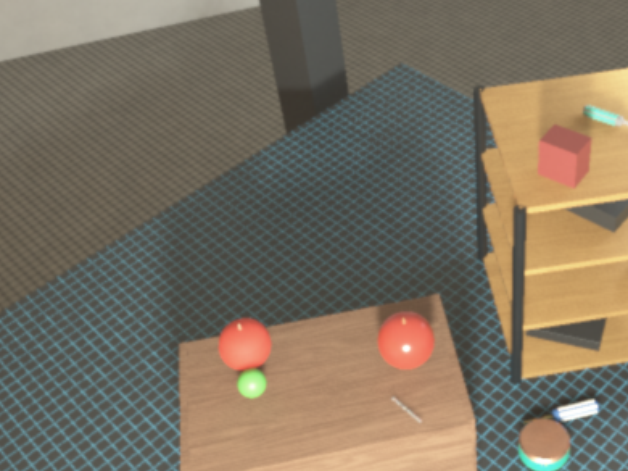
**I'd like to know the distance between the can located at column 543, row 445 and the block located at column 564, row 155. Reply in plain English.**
Measured in 3D, the distance from the can located at column 543, row 445 to the block located at column 564, row 155 is 1.6 feet.

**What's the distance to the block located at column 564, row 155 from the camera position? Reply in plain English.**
The estimated depth of the block located at column 564, row 155 from the camera is 4.3 feet.

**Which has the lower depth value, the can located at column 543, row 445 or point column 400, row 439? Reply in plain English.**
Of the can located at column 543, row 445 and point column 400, row 439, the one in front from the camera's view is point column 400, row 439.

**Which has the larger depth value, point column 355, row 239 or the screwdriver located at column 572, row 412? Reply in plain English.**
Of the two, point column 355, row 239 and the screwdriver located at column 572, row 412, the farther is point column 355, row 239.

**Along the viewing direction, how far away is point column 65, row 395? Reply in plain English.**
The camera sees point column 65, row 395 at a depth of 5.7 feet.

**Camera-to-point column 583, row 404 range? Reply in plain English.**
The scene depth at point column 583, row 404 is 5.0 feet.

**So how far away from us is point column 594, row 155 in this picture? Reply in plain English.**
From where the picture was taken, point column 594, row 155 is about 4.5 feet away.

